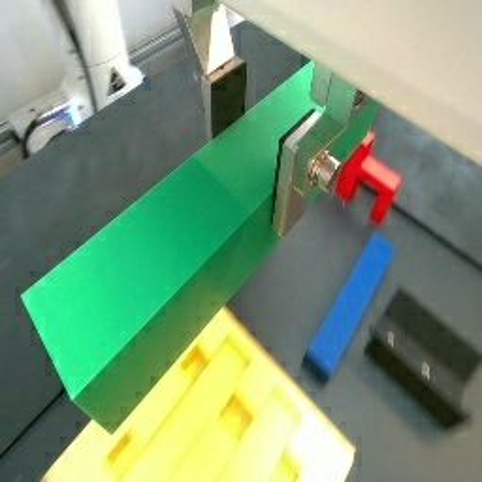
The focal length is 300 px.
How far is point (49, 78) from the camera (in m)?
0.750
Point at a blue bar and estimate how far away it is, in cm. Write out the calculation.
Position in the image: (336, 334)
Opposite edges: (317, 368), (384, 240)
Apparent size = sqrt((384 - 317)**2 + (368 - 240)**2) = 144 px
Actual size ~ 19.7 cm
Depth = focal length * actual size / apparent size = 300 * 19.7 / 144 = 41.0 cm
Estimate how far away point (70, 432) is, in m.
0.363
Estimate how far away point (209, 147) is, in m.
0.154
